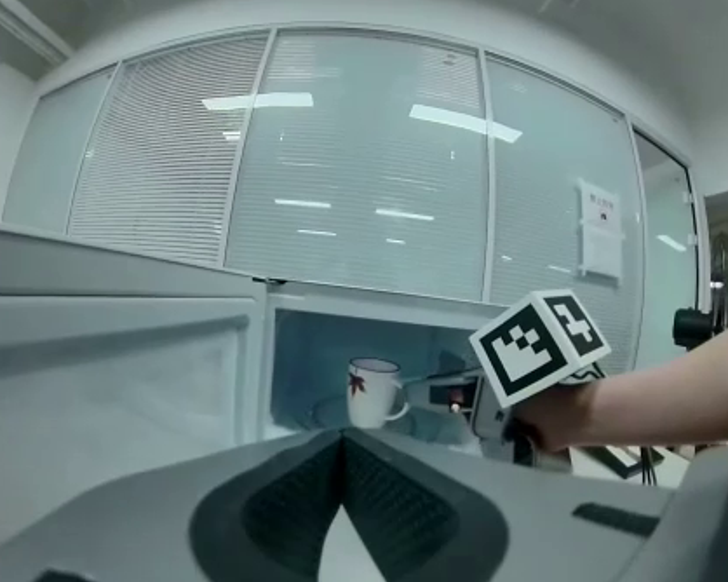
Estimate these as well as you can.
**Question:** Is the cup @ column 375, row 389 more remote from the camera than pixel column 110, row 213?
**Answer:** No

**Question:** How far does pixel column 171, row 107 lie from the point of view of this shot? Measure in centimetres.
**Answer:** 97.7 cm

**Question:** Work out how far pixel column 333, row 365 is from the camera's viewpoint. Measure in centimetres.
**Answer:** 50.4 cm

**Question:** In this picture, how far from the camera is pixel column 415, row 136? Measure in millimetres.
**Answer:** 1039 mm

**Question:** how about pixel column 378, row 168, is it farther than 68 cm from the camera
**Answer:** Yes

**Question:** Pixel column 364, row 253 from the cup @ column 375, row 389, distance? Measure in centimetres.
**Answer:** 71.6 cm

